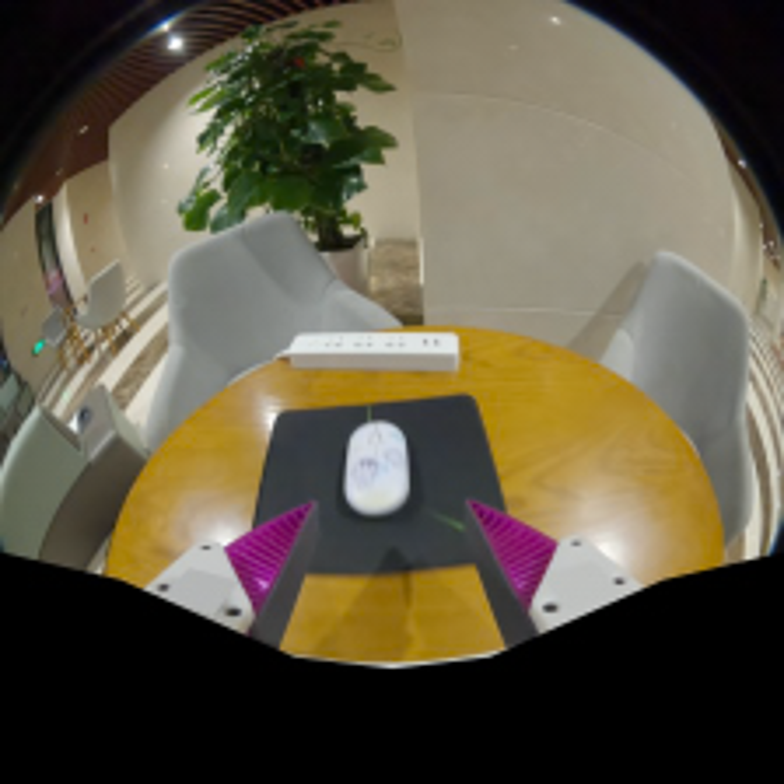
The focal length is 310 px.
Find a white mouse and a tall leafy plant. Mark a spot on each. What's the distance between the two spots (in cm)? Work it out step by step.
White mouse: pixel (376, 460), depth ≈ 28.1 cm
Tall leafy plant: pixel (295, 155), depth ≈ 95.1 cm
Difference in the image plane ≈ 112.7 cm
Depth difference = 95.1 - 28.1 = 67.0 cm
Straight-line distance = √(difference in the image plane² + depth difference²) = √(112.7² + 67.0²) = 131.1 cm
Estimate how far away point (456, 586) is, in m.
0.214
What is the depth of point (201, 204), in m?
1.060
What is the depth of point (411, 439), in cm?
32.6
